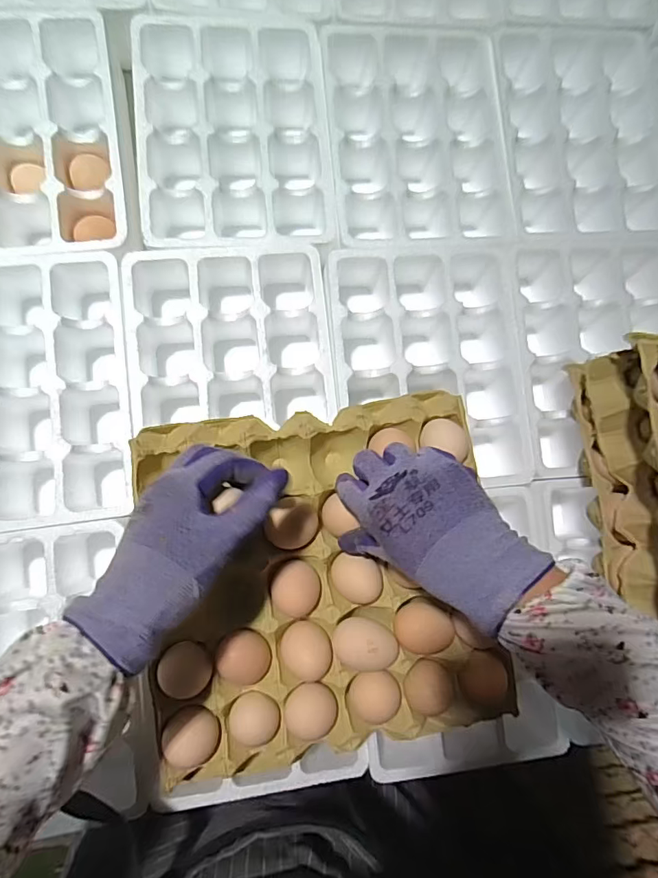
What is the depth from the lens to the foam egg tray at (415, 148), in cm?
51.6
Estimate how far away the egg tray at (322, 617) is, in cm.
39.7
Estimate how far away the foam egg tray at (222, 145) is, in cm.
50.0
